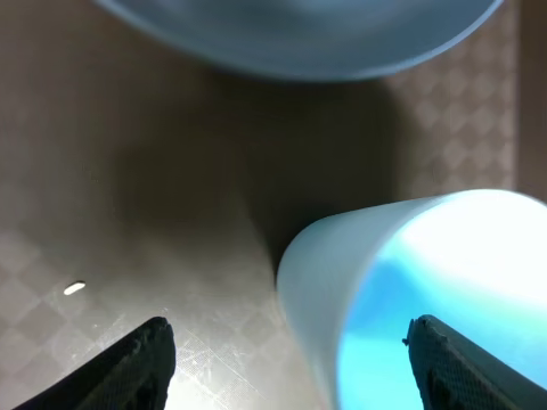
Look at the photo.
which is deeper pixel column 437, row 114 or pixel column 80, row 121
pixel column 437, row 114

Can you tell me which is farther away, pixel column 508, row 358 or pixel column 284, row 368?
pixel column 284, row 368

What distance is the single rice grain near column 74, row 288 from the camera at?
roughly 5.4 inches

Give me the depth of pixel column 334, row 368.
roughly 2.9 inches

Which sits in front relative to the camera, the light blue cup near column 457, row 284 or pixel column 429, row 193?
the light blue cup near column 457, row 284

What's the z-distance of pixel column 359, row 284 from the camera?
roughly 2.9 inches

What's the length of the vector from the light blue cup near column 457, row 284 to the single rice grain near column 74, row 288?
roughly 5.4 inches

